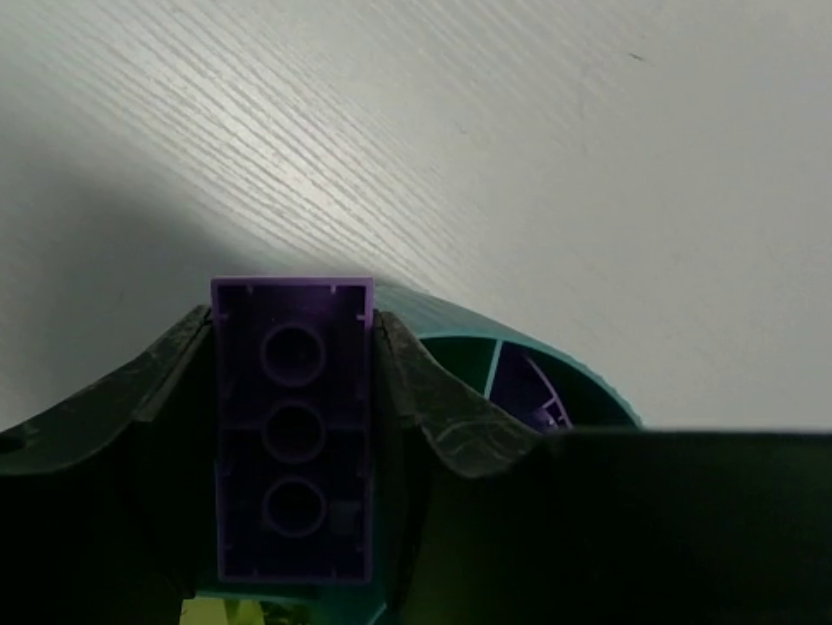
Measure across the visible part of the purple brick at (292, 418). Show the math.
Real span ≈ 6.1 cm
Endpoints: (292, 279), (292, 581)
Apparent span = 581 − 279 = 302 px
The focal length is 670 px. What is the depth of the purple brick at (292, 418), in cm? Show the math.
Distance = focal length × real span / apparent span = 670 × 6.1 / 302 = 13.5 cm
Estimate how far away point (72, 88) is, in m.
0.225
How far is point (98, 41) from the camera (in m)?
0.225
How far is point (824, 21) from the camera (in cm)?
29.0
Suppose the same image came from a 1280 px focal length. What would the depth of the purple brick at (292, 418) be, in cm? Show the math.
Distance = focal length × real span / apparent span = 1280 × 6.1 / 302 = 25.9 cm
